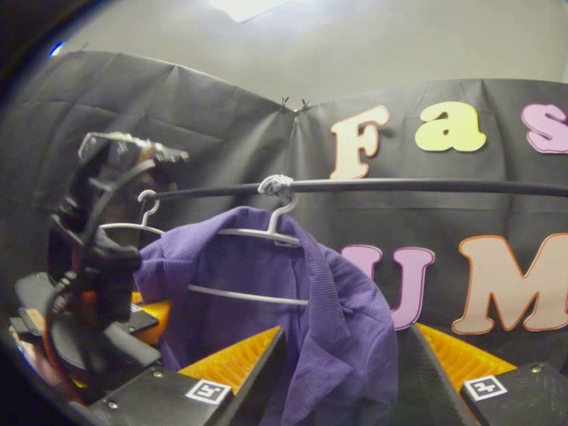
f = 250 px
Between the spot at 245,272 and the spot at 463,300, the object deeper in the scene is the spot at 463,300.
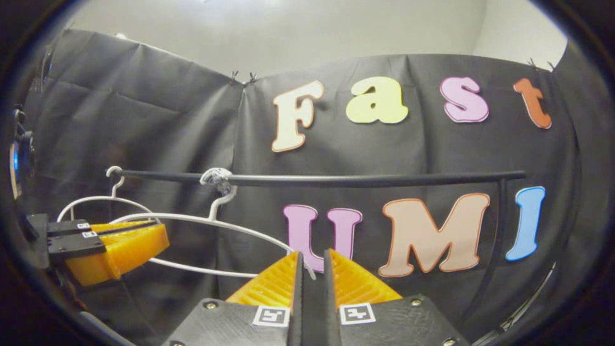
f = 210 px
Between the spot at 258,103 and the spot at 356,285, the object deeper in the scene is the spot at 258,103.
